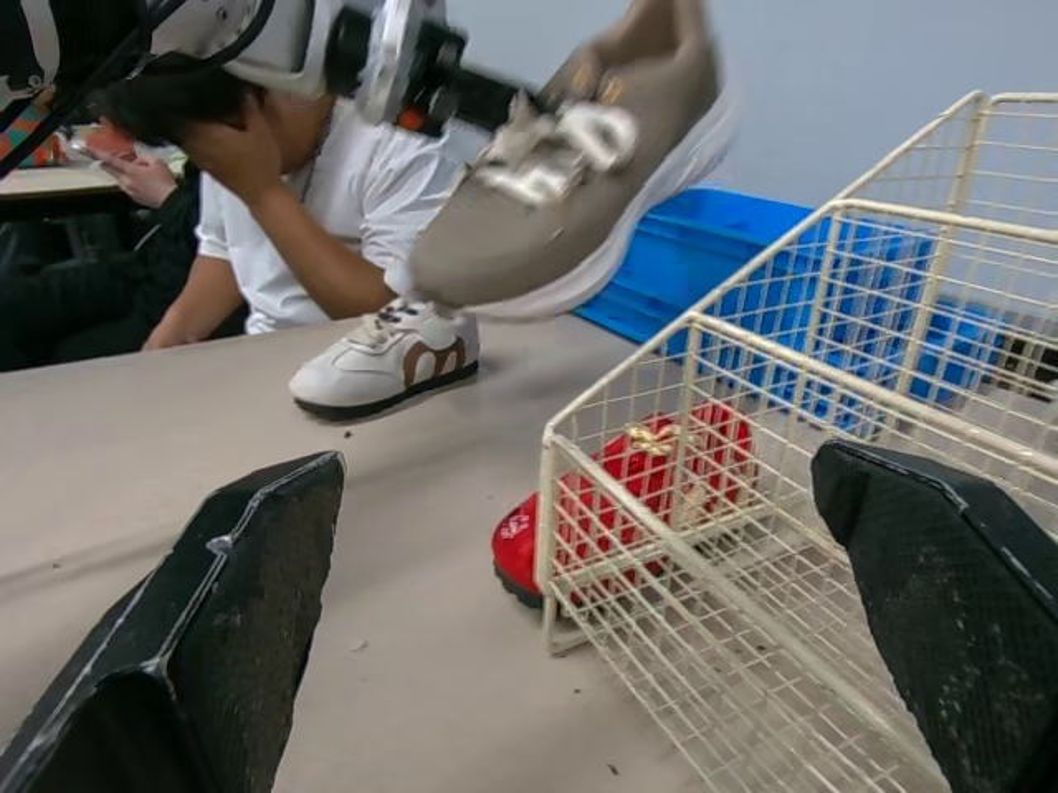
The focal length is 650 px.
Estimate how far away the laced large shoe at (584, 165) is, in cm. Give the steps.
Actual size ≈ 17.6 cm
Edges: (453, 306), (711, 32)
Size in pixels = √((711 - 453)² + (306 - 32)²) = 376 px
Depth = focal length × actual size / size in pixels = 650 × 17.6 / 376 = 30.4 cm
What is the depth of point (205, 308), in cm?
93.8
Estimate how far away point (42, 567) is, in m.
0.325
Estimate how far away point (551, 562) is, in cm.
26.3
